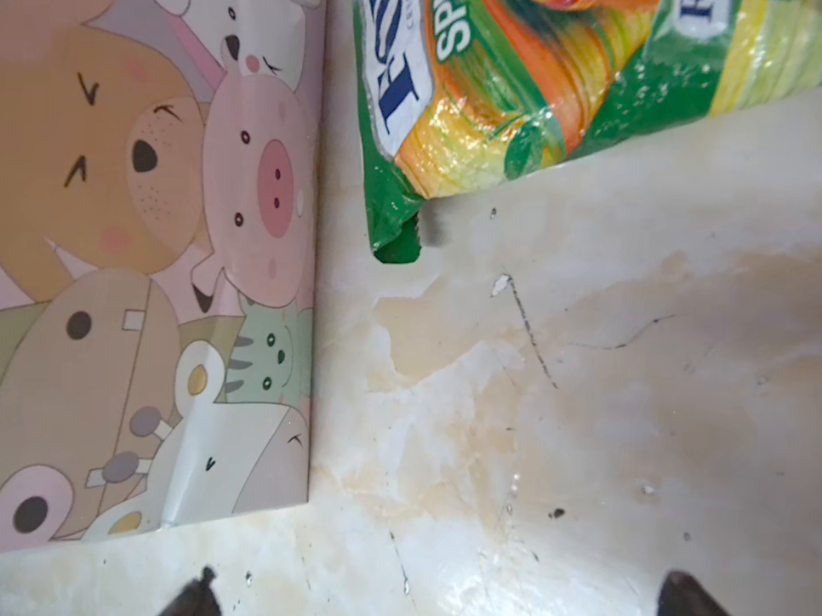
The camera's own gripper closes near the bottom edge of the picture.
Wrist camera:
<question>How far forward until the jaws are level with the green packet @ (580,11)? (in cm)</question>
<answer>roughly 8.1 centimeters</answer>
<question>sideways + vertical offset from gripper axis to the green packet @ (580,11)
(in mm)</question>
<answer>35 millimeters to the right; 80 millimeters up</answer>
